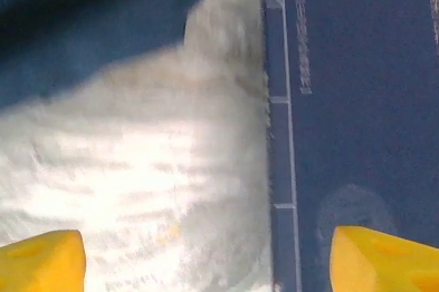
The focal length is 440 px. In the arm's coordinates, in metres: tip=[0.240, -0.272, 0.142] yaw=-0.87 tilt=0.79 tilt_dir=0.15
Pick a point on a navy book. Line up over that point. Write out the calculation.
Navy book: at (384, 155)
Where the gripper would land: (76, 208)
Offset right in the image ≈ 0.105 m
Offset up in the image ≈ 0.024 m
Image right, in the arm's axes = (cos(yaw), sin(yaw)) = (cos(-0.87), sin(-0.87)) = (0.645, -0.764)
Image up, in the arm's axes = (-sin(yaw), cos(yaw)) = (0.764, 0.645)
Move = offset right * image right + offset up * image up = 0.105 * (0.645, -0.764) + 0.024 * (0.764, 0.645) = (0.086, -0.065) m
Goal = tip + move = (0.240, -0.272) + (0.086, -0.065) = (0.326, -0.337) m
Length of the move = sqrt(0.086^2 + (-0.065)^2) = 0.108 m
Already lined up (within 0.02 m)? 0.108 >= 0.02, so no
